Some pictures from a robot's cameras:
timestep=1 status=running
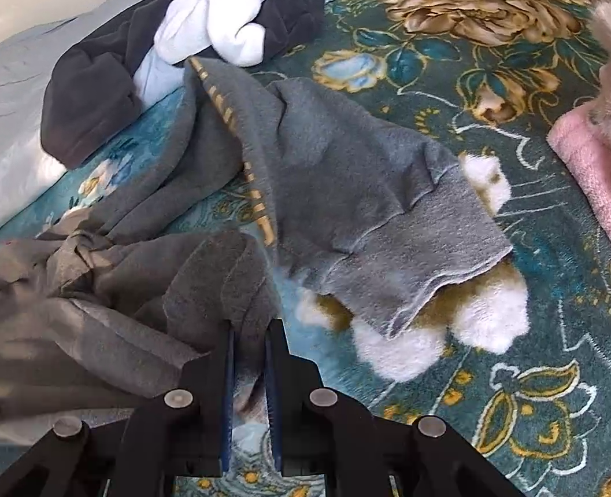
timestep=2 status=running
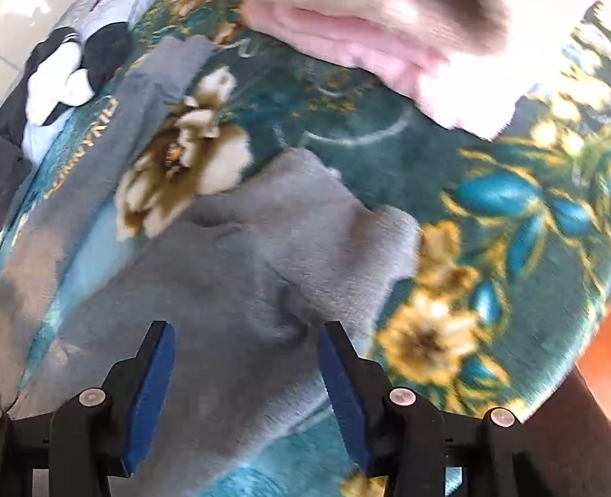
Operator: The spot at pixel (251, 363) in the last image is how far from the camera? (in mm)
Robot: 164 mm
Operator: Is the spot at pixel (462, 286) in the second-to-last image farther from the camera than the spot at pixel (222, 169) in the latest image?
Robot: no
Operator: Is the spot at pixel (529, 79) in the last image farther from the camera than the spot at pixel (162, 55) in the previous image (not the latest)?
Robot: no
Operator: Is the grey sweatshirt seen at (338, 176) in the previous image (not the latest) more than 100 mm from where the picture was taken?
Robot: yes
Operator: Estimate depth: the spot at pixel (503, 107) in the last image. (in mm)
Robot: 144 mm
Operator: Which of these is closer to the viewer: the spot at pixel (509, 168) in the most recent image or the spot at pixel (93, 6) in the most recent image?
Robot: the spot at pixel (509, 168) in the most recent image
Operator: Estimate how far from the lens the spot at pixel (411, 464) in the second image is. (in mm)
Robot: 59 mm
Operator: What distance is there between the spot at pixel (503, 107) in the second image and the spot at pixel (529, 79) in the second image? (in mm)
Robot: 24 mm
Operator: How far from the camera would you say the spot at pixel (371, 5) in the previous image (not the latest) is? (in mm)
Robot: 352 mm
